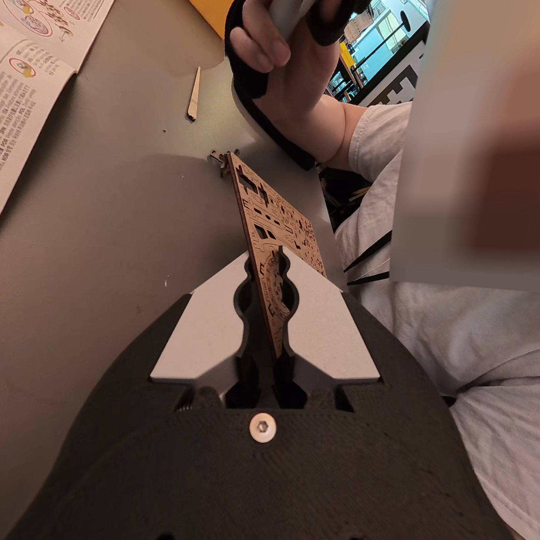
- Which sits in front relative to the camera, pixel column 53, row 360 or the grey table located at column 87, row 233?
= pixel column 53, row 360
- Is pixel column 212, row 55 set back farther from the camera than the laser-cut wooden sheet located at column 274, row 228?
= yes
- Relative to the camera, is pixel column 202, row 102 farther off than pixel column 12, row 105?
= yes
